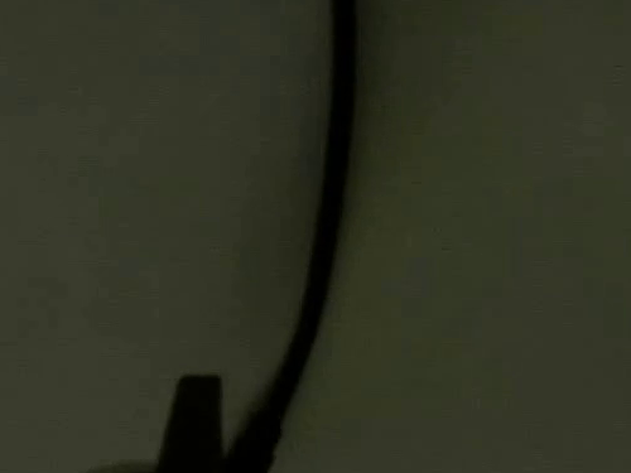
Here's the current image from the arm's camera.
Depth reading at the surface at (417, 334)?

0.18 meters

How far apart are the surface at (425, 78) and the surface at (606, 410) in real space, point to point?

0.08 meters

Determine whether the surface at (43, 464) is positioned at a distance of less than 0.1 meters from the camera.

no

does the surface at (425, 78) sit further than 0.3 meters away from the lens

no

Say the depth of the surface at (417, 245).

0.17 meters

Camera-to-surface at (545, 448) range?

0.18 meters

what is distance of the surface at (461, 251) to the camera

0.17 meters

